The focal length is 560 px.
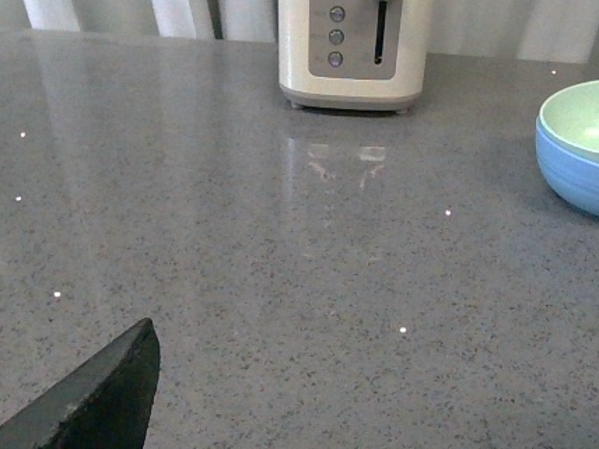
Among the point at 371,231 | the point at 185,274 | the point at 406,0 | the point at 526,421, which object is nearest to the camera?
the point at 526,421

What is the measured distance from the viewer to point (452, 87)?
0.661 meters

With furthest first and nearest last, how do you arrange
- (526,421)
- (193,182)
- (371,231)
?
(193,182)
(371,231)
(526,421)

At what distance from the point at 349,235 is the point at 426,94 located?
12.41 inches

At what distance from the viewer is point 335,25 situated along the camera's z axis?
0.518 m

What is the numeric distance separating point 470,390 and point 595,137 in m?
0.287

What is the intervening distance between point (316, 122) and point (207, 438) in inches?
14.52

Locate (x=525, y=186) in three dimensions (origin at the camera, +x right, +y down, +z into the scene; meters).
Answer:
(0.187, -0.031, 0.450)

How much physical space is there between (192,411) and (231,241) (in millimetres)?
142

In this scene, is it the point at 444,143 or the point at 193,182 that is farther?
the point at 444,143

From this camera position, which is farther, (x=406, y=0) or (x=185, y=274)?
(x=406, y=0)

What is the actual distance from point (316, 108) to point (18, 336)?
373mm

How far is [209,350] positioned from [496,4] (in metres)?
0.648

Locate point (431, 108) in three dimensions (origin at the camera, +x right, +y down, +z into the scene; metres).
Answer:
(0.144, -0.126, 0.597)

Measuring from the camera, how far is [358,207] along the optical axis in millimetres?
422

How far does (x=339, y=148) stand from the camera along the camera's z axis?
1.668 feet

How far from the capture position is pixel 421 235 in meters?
0.389

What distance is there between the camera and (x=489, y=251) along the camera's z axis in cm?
37.5

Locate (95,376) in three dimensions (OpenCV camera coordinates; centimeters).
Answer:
(-2.9, 2.2, 8.3)

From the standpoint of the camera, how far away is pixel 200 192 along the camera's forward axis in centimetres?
43.9

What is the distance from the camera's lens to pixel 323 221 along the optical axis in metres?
0.405

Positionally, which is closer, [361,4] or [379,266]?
[379,266]

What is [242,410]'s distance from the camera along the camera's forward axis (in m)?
0.265
